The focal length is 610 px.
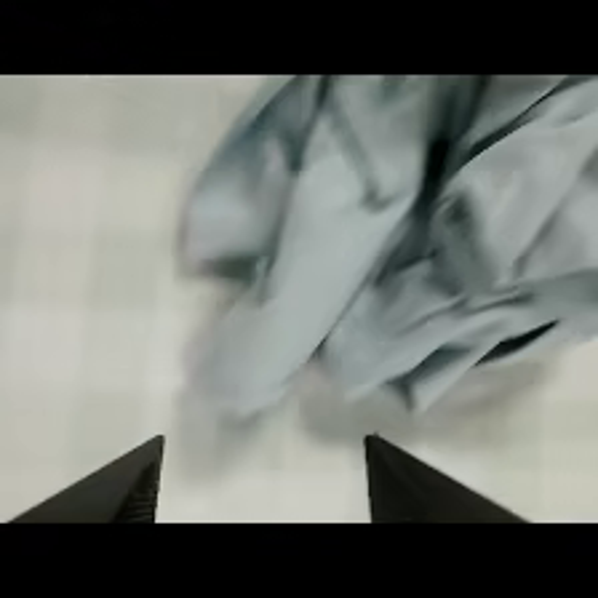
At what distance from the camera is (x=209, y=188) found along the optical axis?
0.348m

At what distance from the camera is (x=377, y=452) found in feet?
0.591

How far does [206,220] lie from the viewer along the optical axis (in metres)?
0.348

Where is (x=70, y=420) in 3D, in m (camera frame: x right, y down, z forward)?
(-0.104, 0.048, 0.336)

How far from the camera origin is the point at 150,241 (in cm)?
34.7

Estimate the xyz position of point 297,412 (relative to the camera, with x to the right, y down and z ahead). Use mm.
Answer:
(22, 46, 354)

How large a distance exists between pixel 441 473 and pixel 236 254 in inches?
8.52

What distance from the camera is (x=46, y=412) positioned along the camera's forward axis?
0.335 meters

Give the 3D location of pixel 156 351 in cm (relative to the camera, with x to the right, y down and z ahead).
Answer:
(-5.8, 1.1, 34.4)

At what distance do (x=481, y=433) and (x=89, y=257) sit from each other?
0.254 metres

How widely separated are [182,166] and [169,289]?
0.237ft

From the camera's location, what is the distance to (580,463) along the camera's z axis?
0.381 meters

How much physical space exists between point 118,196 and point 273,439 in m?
0.164

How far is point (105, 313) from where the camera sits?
342 millimetres

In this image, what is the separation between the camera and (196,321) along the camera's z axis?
34.8 cm

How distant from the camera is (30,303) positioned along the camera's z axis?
337 mm

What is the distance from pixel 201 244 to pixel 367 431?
0.477ft

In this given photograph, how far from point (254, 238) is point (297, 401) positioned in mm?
97
